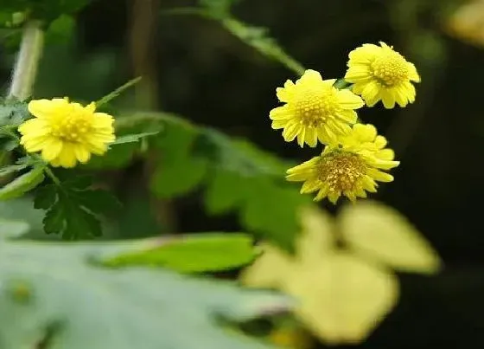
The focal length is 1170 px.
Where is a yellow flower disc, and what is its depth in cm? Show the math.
Location: (347, 166)
Edges: (289, 180), (391, 149)
Size in the image = √((391 − 289)² + (180 − 149)²) = 107 px
Physical size ≈ 1.9 cm
Distance = focal length × physical size ÷ size in the image = 1170 × 1.9 ÷ 107 = 20.8 cm
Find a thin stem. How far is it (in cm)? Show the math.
Location: (27, 61)
Edges: (19, 99), (36, 21)
Size in the image = √((36 − 19)² + (99 − 21)²) = 80 px
Physical size ≈ 1.6 cm
Distance = focal length × physical size ÷ size in the image = 1170 × 1.6 ÷ 80 = 23.4 cm
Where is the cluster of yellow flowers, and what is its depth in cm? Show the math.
Location: (340, 124)
Edges: (309, 191), (384, 44)
Size in the image = √((384 − 309)² + (191 − 44)²) = 165 px
Physical size ≈ 2.9 cm
Distance = focal length × physical size ÷ size in the image = 1170 × 2.9 ÷ 165 = 20.6 cm
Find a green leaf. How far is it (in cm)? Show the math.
Location: (194, 254)
Edges: (105, 261), (252, 248)
Size in the image = √((252 − 105)² + (261 − 248)²) = 148 px
Physical size ≈ 2.5 cm
Distance = focal length × physical size ÷ size in the image = 1170 × 2.5 ÷ 148 = 19.8 cm
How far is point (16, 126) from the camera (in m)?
0.200
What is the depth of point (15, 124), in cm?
20.1
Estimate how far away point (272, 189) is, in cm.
35.0
